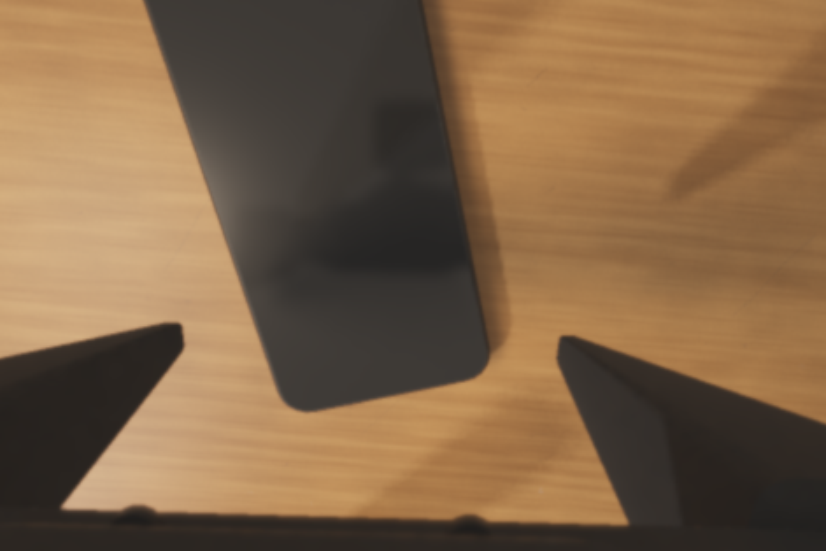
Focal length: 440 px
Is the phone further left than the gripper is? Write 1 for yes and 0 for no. 1
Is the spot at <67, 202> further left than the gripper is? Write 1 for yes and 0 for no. 1
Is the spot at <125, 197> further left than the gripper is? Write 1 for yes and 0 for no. 1
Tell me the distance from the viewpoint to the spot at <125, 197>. 14.1 cm
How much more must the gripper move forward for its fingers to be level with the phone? 2.6 cm
